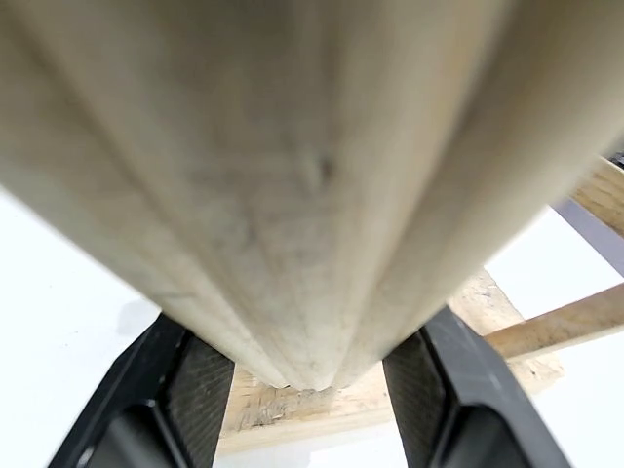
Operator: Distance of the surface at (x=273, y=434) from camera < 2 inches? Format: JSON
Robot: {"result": false}
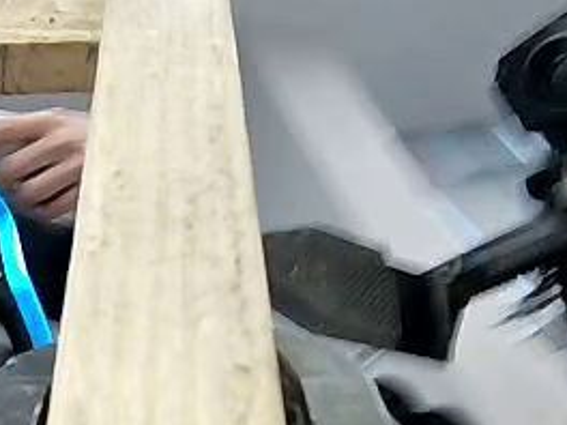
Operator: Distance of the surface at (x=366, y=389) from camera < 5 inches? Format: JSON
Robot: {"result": true}
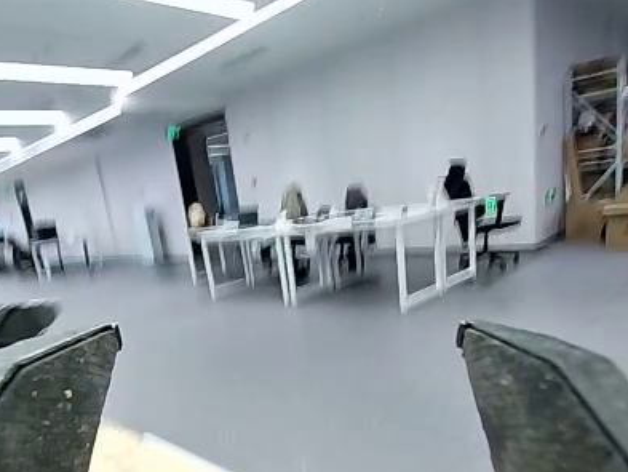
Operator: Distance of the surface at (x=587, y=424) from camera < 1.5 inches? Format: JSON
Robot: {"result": false}
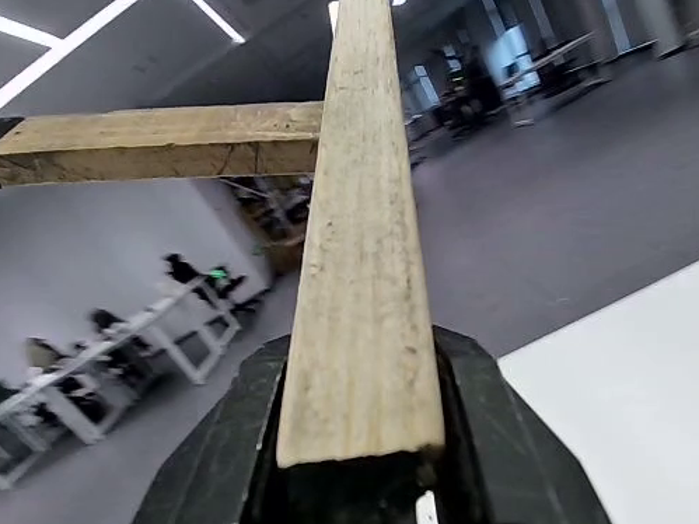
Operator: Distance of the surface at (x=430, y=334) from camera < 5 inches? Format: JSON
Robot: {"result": true}
